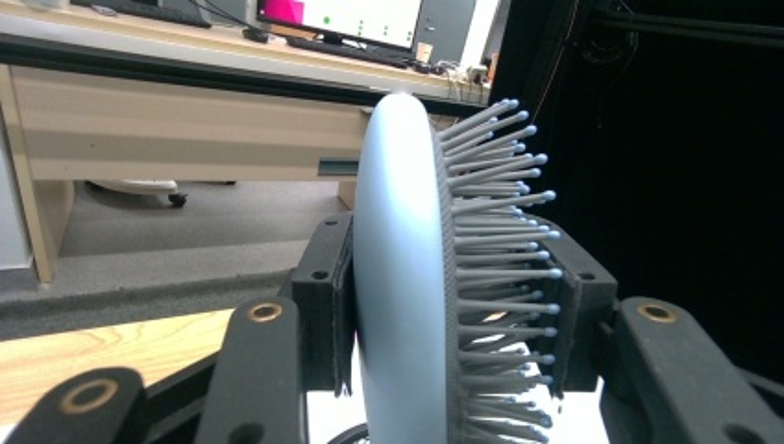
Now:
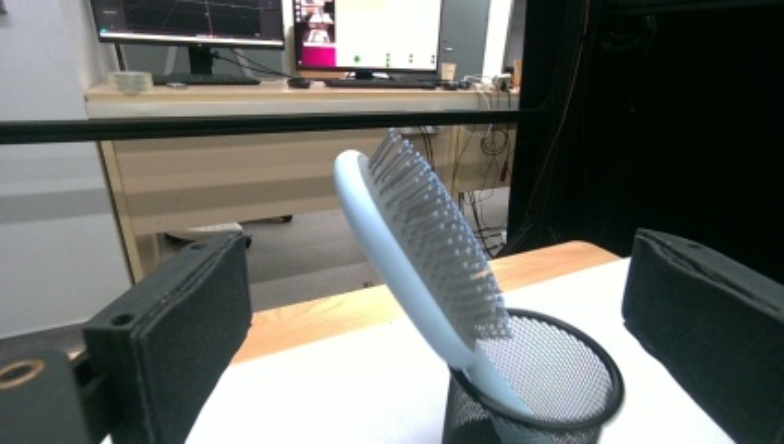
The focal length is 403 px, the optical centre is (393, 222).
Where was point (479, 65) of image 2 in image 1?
[459, 52]
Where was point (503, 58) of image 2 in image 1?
[484, 49]
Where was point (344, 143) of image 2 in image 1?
[294, 111]
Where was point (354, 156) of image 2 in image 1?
moved
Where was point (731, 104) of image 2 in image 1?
[694, 138]
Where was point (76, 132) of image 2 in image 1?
out of view
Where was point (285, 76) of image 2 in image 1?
[245, 25]
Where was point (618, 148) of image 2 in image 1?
[579, 163]
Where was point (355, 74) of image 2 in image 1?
[323, 37]
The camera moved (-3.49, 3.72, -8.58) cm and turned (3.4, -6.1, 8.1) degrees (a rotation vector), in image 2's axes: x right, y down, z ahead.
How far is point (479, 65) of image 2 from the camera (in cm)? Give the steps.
Match in image 1: (459, 52)
Lens distortion: small
Without the rotation = (459, 52) rotated by (-3.4, 6.1, -8.1) degrees = (479, 66)
Shift in y = 66 - 65 = 1 px, too small to triangulate
Estimated depth ≈ 500.9 cm
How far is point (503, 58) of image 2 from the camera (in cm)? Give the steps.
Match in image 1: (484, 49)
Lens distortion: small
Without the rotation = (484, 49) rotated by (-3.4, 6.1, -8.1) degrees = (503, 58)
Shift in x = 503 - 503 = 0 px, too small to triangulate
Estimated depth ≈ 489.8 cm
